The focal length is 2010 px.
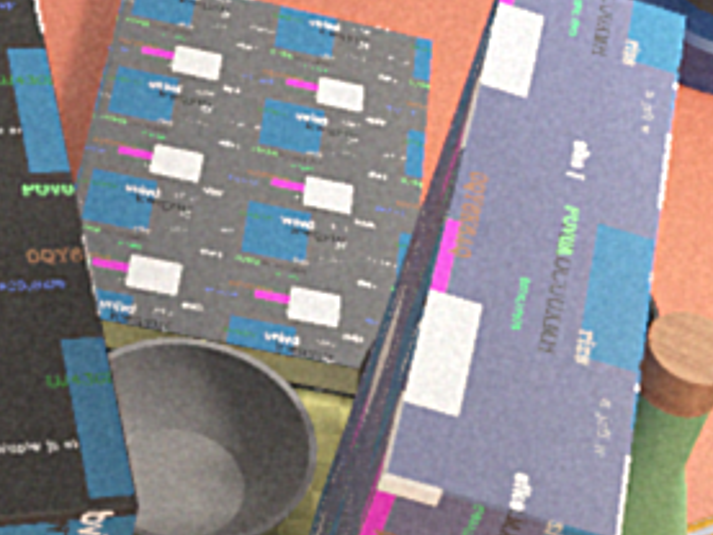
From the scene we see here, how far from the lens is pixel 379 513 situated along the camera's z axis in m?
0.492

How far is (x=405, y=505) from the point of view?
0.488 metres

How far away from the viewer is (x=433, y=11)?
1.082m

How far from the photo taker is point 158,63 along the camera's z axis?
0.974 meters

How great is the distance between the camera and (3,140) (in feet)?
2.195
